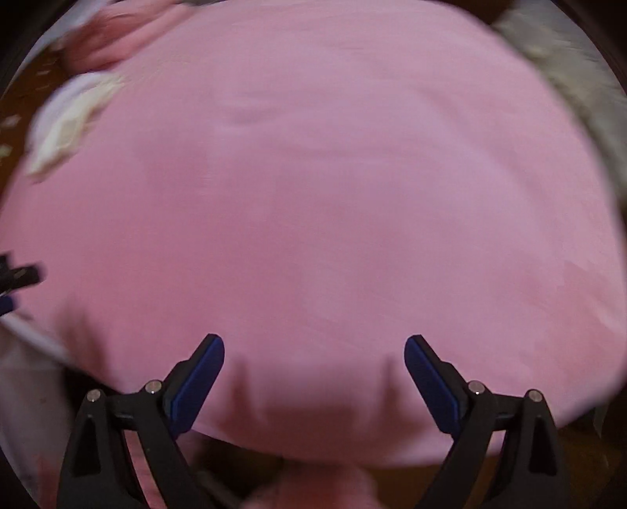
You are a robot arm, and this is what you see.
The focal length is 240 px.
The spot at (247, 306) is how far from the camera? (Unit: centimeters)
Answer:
16.6 centimeters
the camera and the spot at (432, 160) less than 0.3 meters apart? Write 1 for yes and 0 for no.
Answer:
1
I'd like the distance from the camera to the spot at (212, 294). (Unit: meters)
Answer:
0.170 meters
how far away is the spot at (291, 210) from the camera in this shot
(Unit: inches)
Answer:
7.0 inches
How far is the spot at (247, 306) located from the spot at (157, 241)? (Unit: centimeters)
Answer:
10.9 centimeters
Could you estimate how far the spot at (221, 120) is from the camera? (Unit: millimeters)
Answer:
215 millimeters
